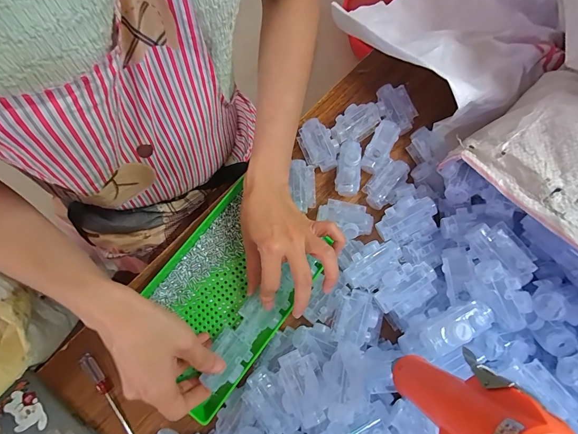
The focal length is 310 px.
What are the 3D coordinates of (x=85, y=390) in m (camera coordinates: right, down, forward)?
(-0.240, 0.207, 0.370)

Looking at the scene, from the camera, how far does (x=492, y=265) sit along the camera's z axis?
0.958 feet

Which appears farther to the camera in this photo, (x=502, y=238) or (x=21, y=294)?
(x=21, y=294)

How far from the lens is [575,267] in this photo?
27.7 centimetres

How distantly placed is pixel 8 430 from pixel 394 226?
478 mm

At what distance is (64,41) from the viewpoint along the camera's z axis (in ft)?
0.600

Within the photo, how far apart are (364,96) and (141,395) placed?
45.7 centimetres

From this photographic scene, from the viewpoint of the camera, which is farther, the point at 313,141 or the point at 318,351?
the point at 313,141

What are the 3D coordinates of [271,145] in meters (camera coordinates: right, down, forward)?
(-0.019, -0.077, 0.342)

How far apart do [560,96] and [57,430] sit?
640mm

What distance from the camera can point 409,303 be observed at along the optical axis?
1.090 feet

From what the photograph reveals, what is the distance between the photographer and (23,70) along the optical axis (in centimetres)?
18.4

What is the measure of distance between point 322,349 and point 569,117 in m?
0.338

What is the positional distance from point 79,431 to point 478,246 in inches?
18.77

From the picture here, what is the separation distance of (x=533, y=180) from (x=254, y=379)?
34.1 cm

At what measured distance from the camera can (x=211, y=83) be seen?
1.004 feet

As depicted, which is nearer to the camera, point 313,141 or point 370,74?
point 313,141

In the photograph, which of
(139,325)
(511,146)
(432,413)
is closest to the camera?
(432,413)

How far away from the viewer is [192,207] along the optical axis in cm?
48.1

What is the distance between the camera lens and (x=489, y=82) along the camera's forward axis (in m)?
0.353

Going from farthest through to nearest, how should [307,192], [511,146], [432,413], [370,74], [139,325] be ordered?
[370,74], [307,192], [511,146], [139,325], [432,413]

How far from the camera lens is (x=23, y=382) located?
352 millimetres

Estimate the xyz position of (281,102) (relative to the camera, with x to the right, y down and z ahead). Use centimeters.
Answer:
(-0.7, -12.3, 34.0)
